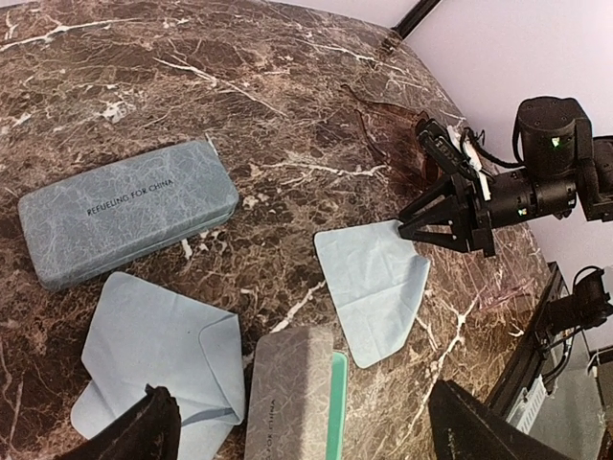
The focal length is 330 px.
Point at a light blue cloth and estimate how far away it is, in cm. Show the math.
Pixel: (375, 273)
Endpoints: (362, 226), (402, 345)
Span in the image = √((402 - 362)² + (345 - 226)²) = 126 px
Physical span ≈ 13.1 cm
Depth = focal length · physical span / span in the image = 330 · 13.1 / 126 = 34.3 cm
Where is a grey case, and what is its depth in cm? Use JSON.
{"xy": [109, 215], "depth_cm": 19.4}
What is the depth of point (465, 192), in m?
0.302
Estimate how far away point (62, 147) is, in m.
0.225
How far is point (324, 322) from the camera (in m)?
0.278
